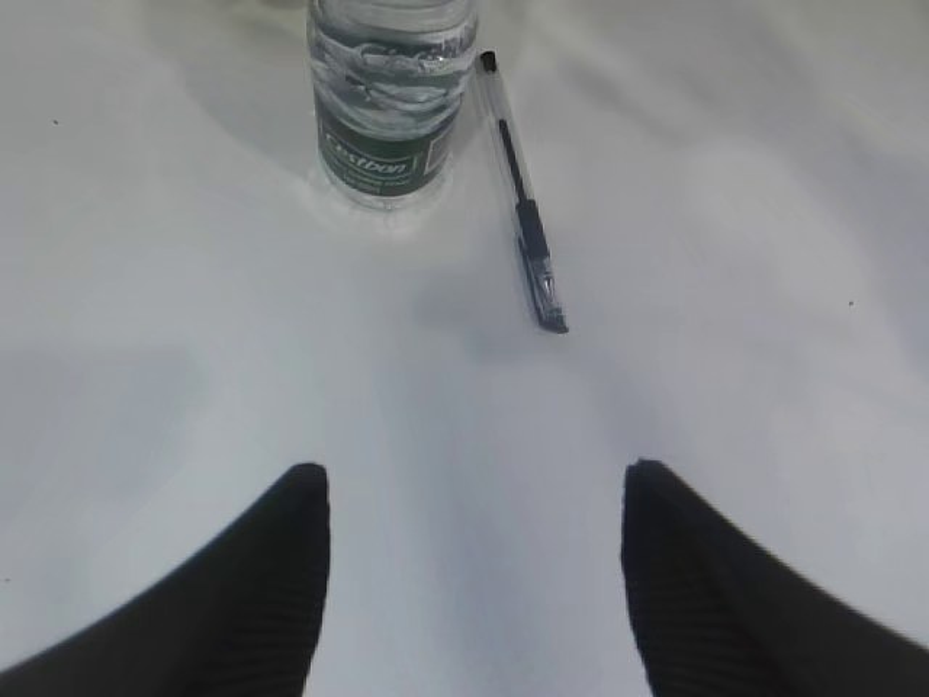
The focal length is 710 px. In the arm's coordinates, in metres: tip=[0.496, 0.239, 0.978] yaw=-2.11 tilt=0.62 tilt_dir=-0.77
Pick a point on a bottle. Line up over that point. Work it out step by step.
Bottle: pixel (389, 87)
Going straight down, the gripper lands at: (396, 500)
Offset right in the image ≈ -0.014 m
Offset up in the image ≈ 0.138 m
Image right, in the arm's axes = (cos(yaw), sin(yaw)) = (cos(-2.11), sin(-2.11)) = (-0.513, -0.858)
Image up, in the arm's axes = (-sin(yaw), cos(yaw)) = (0.858, -0.513)
Move = offset right × image right + offset up × image up = -0.014 × (-0.513, -0.858) + 0.138 × (0.858, -0.513) = (0.126, -0.059) m
New position = tip + move = (0.496, 0.239) + (0.126, -0.059) = (0.622, 0.180) m
Length of the move = √(0.126² + (-0.059)²) = 0.139 m
Already lined up (within 0.02 m)? 0.139 ≥ 0.02, so no
